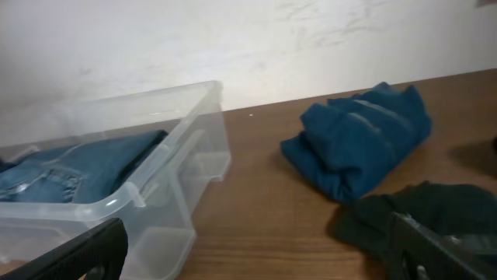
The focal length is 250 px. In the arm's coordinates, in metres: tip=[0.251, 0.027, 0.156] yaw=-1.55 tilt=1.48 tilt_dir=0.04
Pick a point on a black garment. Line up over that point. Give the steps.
Black garment: at (454, 209)
Spot straight below the gripper: below the image
Gap right in the image: about 0.162 m
Gap up in the image: about 0.101 m
Image right, in the arm's axes = (cos(yaw), sin(yaw)) = (cos(-1.55), sin(-1.55)) = (0.021, -1.000)
Image up, in the arm's axes = (-sin(yaw), cos(yaw)) = (1.000, 0.021)
Move = gap right * image right + gap up * image up = 0.162 * (0.021, -1.000) + 0.101 * (1.000, 0.021) = (0.104, -0.160) m
New position = tip + move = (0.251, 0.027) + (0.104, -0.160) = (0.355, -0.133) m
Distance to move = sqrt(0.104^2 + (-0.160)^2) = 0.191 m
Already lined up (within 0.02 m)? 0.191 >= 0.02, so no
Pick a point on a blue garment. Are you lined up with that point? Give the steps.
Blue garment: at (363, 132)
Spot straight below the gripper: below the image
Gap right in the image: about 0.115 m
Gap up in the image: about 0.189 m
Image right, in the arm's axes = (cos(yaw), sin(yaw)) = (cos(-1.55), sin(-1.55)) = (0.021, -1.000)
Image up, in the arm's axes = (-sin(yaw), cos(yaw)) = (1.000, 0.021)
Move = gap right * image right + gap up * image up = 0.115 * (0.021, -1.000) + 0.189 * (1.000, 0.021) = (0.191, -0.111) m
New position = tip + move = (0.251, 0.027) + (0.191, -0.111) = (0.442, -0.084) m
Distance to move = sqrt(0.191^2 + (-0.111)^2) = 0.221 m
Lined up (within 0.02 m)? 0.221 >= 0.02, so no
